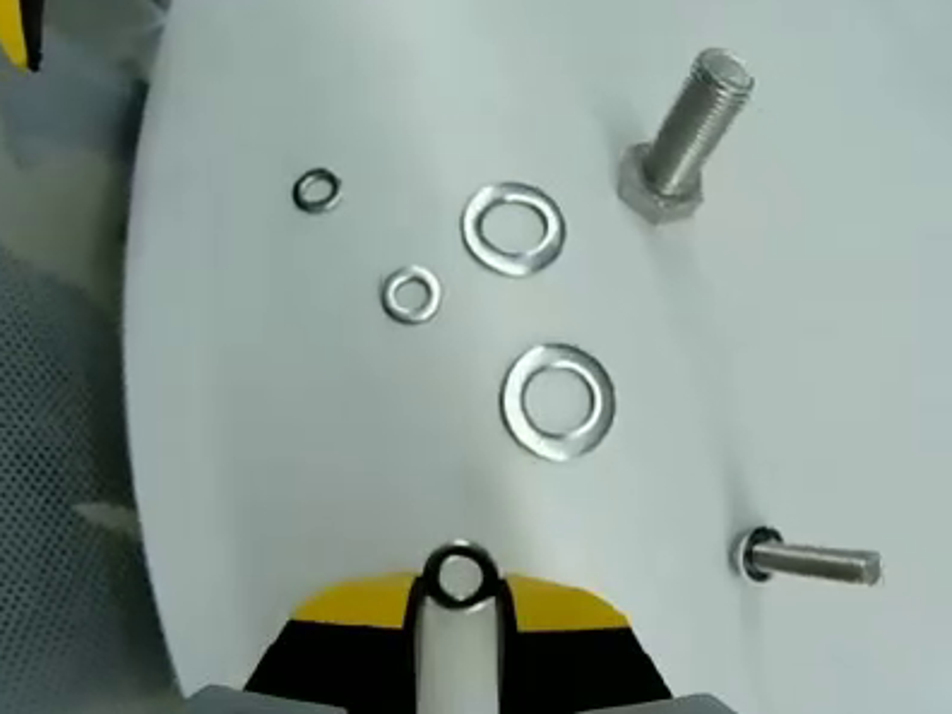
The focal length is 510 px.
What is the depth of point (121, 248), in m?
0.195
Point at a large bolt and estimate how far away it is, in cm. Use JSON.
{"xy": [657, 171], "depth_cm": 15.6}
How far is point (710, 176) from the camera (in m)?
0.177
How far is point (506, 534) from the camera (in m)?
0.147
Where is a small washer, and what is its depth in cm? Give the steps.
Position in the image: (513, 263)
Opposite edges: (462, 230), (563, 230)
Span in the image = 563 − 462 = 101 px
Actual span ≈ 3.5 cm
Depth = focal length × actual span ÷ span in the image = 510 × 3.5 ÷ 101 = 17.7 cm
